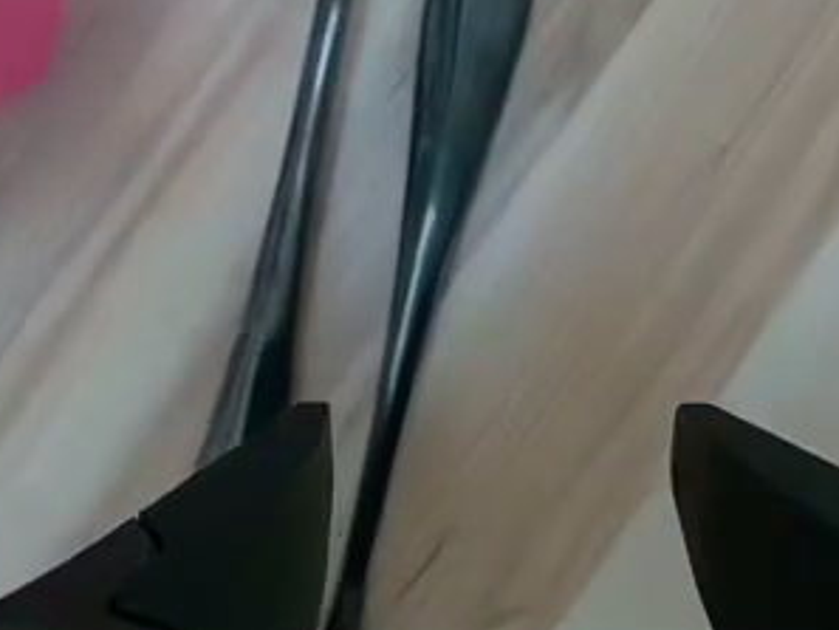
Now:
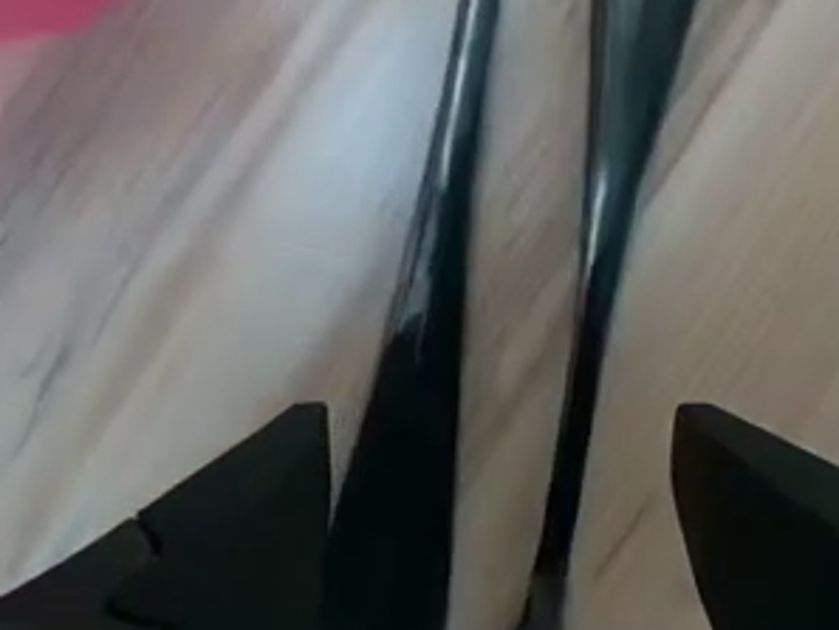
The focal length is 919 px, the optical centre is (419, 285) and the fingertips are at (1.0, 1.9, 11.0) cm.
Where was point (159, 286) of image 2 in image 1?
[45, 331]
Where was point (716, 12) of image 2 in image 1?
[522, 111]
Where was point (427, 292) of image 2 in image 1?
[261, 345]
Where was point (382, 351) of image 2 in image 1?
[220, 396]
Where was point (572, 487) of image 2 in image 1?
[370, 522]
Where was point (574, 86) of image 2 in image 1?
[397, 169]
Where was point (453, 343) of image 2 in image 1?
[282, 391]
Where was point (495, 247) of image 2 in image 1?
[323, 308]
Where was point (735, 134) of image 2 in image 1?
[536, 216]
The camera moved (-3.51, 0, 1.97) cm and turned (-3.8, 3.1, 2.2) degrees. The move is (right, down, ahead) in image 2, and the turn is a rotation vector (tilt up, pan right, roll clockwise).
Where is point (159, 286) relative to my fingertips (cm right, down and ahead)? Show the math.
Same point in image 1: (45, 331)
Lens distortion: small
With the camera's turn undone = (45, 331) rotated by (3.8, -3.1, -2.2) degrees = (-13, 286)
Disparity in x = -13 − 159 = -172 px
Pixels from centre = -13 − 419 = -432 px
Depth = (focal length × move right − pixels from centre × move ahead) ÷ disparity = (919 × (-3.51) − (-432) × 1.97) ÷ (-172) = (-3225.69 − (-851.04)) ÷ (-172) = -2374.65 ÷ (-172) = 13.8 cm
Right of the camera = (x − centre x) × depth ÷ focal length = (159 − 419) × 13.8 ÷ 919 = -3.9 cm
Down from the camera = (y − centre y) × depth ÷ focal length = (286 − 285) × 13.8 ÷ 919 = 0.0 cm
Offset = (right, down, depth) − fingertips = (-3.9, 0.0, 13.8) − (1.0, 1.9, 11.0) = (-4.9, -1.9, 2.8) cm
If I closed now, would that point be between the fingertips? no
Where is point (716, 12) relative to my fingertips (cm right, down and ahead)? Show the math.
Same point in image 1: (522, 111)
Lens distortion: small
With the camera's turn undone = (522, 111) rotated by (3.8, -3.1, -2.2) degrees = (465, 45)
Disparity in x = 465 − 716 = -251 px
Pixels from centre = 465 − 419 = 46 px
Depth = (focal length × move right − pixels from centre × move ahead) ÷ disparity = (919 × (-3.51) − 46 × 1.97) ÷ (-251) = (-3225.69 − 90.62) ÷ (-251) = -3316.31 ÷ (-251) = 13.2 cm
Right of the camera = (x − centre x) × depth ÷ focal length = (716 − 419) × 13.2 ÷ 919 = 4.3 cm
Down from the camera = (y − centre y) × depth ÷ focal length = (12 − 285) × 13.2 ÷ 919 = -3.9 cm
Offset = (right, down, depth) − fingertips = (4.3, -3.9, 13.2) − (1.0, 1.9, 11.0) = (3.3, -5.8, 2.2) cm
If I closed now, would that point be between the fingertips? no
